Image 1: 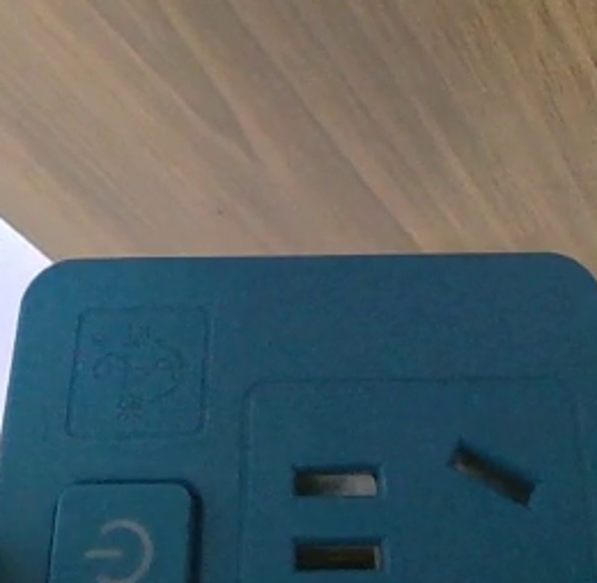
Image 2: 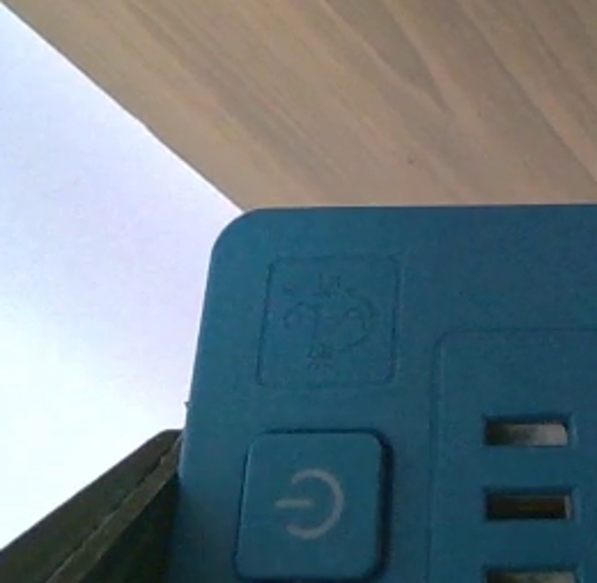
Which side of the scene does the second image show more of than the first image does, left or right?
left
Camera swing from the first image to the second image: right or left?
left
